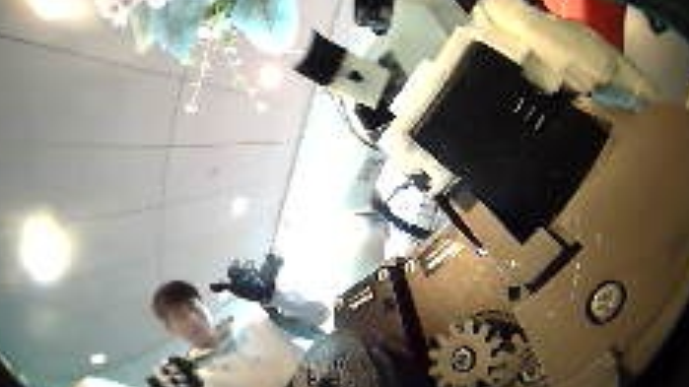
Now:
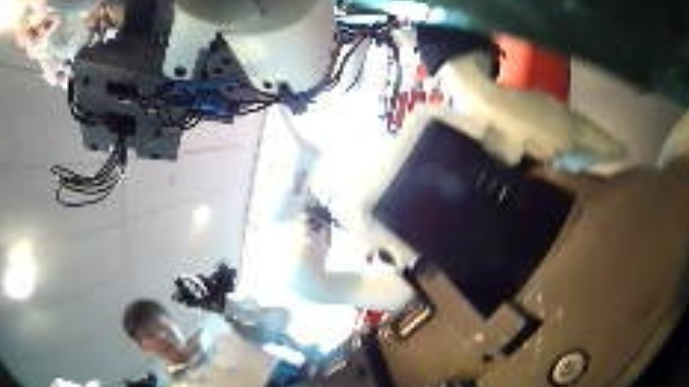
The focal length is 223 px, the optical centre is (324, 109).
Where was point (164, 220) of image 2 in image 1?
[201, 207]
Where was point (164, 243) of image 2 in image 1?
[198, 229]
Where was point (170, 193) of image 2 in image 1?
[210, 181]
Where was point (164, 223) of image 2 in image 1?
[201, 209]
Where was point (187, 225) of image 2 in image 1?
[223, 214]
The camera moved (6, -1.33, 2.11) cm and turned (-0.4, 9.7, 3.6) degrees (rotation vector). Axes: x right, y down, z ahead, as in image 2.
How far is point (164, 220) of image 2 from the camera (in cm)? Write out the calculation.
Match in image 1: (201, 207)
Lens distortion: too large to triangulate
Depth ≈ 182.1 cm
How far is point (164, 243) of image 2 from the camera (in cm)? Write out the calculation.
Match in image 1: (198, 229)
Lens distortion: too large to triangulate
Depth ≈ 180.2 cm
